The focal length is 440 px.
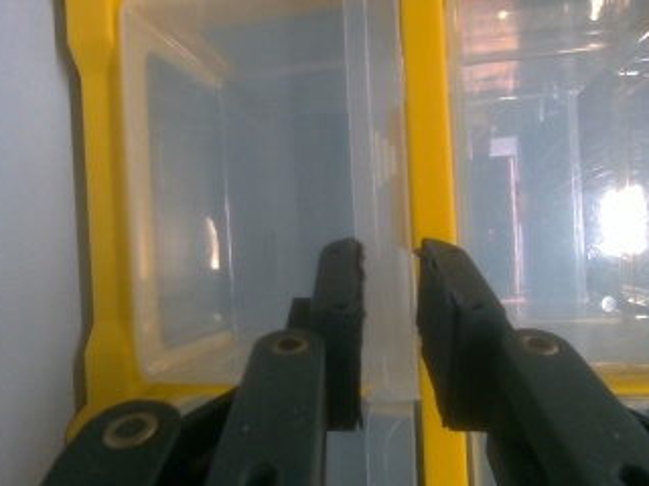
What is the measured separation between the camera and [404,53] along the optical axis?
118 millimetres

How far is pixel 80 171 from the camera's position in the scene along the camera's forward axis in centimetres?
15.2

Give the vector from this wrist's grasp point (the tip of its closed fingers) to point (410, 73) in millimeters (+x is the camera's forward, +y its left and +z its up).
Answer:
(8, -8, 53)

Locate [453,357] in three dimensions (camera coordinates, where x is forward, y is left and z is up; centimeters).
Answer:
(7.0, -2.1, -1.9)

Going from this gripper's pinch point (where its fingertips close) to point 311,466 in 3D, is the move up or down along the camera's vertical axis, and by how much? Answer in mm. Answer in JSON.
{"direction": "down", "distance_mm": 17}

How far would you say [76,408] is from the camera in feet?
0.48

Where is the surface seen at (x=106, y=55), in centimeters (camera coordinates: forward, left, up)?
(13.6, 6.6, 5.7)

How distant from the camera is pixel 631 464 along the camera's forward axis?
0.142 feet

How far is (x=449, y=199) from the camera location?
0.12 metres

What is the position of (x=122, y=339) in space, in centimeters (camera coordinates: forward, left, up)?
(13.9, 6.2, -3.0)

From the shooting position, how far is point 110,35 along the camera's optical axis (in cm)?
13.6

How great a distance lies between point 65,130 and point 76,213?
0.03 m

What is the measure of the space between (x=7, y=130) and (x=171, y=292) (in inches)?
2.52

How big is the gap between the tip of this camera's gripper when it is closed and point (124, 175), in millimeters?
86

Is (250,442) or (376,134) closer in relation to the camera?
(250,442)

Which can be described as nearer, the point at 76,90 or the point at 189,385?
the point at 189,385

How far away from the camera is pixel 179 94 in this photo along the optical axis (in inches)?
6.13

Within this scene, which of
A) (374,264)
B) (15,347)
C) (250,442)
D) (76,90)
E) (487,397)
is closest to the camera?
(250,442)

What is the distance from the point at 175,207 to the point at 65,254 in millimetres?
36

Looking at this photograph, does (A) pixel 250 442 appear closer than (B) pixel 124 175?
Yes

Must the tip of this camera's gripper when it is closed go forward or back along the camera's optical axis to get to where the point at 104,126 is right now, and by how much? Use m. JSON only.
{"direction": "forward", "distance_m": 0.027}

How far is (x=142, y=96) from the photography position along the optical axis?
145 mm

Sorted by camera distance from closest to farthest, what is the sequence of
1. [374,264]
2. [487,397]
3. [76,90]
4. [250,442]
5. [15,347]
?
[250,442]
[487,397]
[374,264]
[15,347]
[76,90]

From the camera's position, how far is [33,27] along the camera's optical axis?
137 millimetres

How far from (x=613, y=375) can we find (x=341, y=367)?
6.8 centimetres

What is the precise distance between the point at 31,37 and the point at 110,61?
0.02 meters
